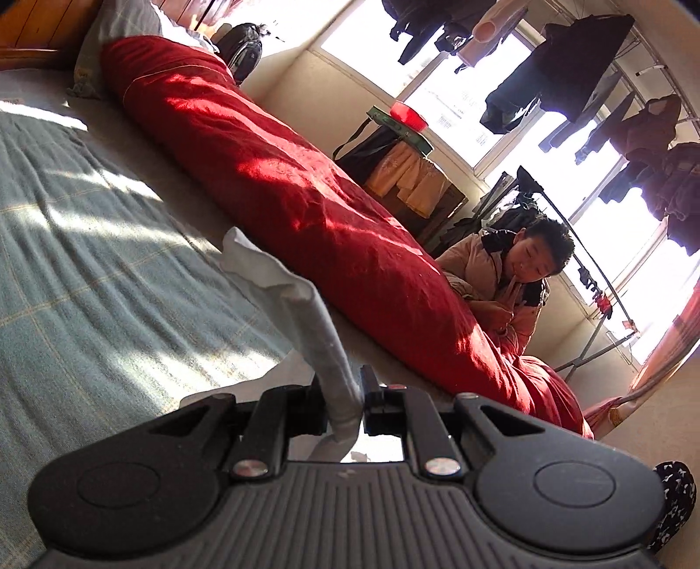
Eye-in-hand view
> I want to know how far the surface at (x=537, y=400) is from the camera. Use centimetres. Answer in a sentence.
Along the camera's viewing axis, the surface at (x=537, y=400) is 69.5 centimetres out.
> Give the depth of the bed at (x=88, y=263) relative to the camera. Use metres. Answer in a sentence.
The range from the camera to the bed at (x=88, y=263) is 0.278 metres.
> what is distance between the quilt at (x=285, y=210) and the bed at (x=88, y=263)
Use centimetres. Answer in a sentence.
The bed at (x=88, y=263) lies at a distance from the quilt at (x=285, y=210) of about 35.5 centimetres.
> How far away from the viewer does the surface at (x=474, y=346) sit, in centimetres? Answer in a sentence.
The distance between the lens and the surface at (x=474, y=346) is 63.9 centimetres.
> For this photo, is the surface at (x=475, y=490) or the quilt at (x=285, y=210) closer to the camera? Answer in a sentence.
Weighing the surface at (x=475, y=490) against the quilt at (x=285, y=210) for camera distance, the nearer is the surface at (x=475, y=490).
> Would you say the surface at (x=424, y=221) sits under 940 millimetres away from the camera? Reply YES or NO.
NO
